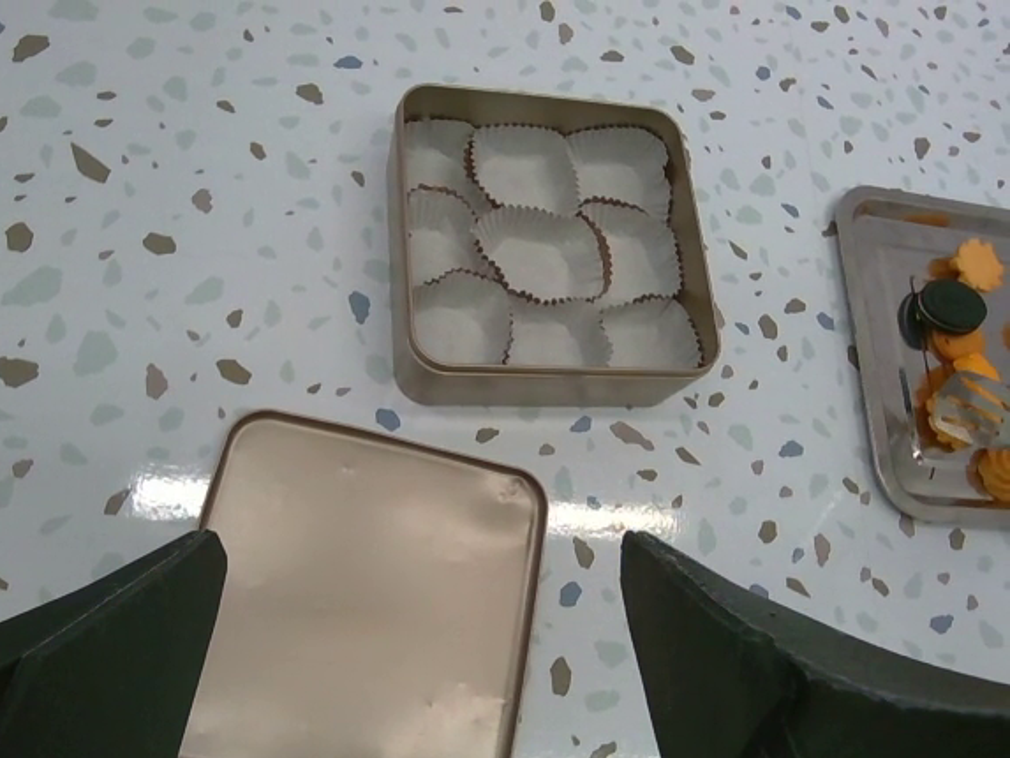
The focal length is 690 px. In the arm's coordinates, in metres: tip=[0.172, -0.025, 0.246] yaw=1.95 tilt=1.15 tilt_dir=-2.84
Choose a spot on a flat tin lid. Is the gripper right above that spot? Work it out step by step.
Flat tin lid: pixel (367, 609)
Spot straight below the gripper: (356, 600)
Offset right in the picture: about 0.006 m
Offset up in the picture: about -0.004 m
Picture right, in the arm's axes = (cos(yaw), sin(yaw)) = (cos(1.95), sin(1.95)) = (-0.370, 0.929)
Picture up, in the arm's axes = (-sin(yaw), cos(yaw)) = (-0.929, -0.370)
Move = offset right * picture right + offset up * picture up = 0.006 * (-0.370, 0.929) + (-0.004) * (-0.929, -0.370) = (0.001, 0.007) m
Goal = tip + move = (0.172, -0.025) + (0.001, 0.007) = (0.173, -0.018) m
Distance to move = sqrt(0.001^2 + 0.007^2) = 0.007 m
Lined up (within 0.02 m)? 0.007 < 0.02, so yes
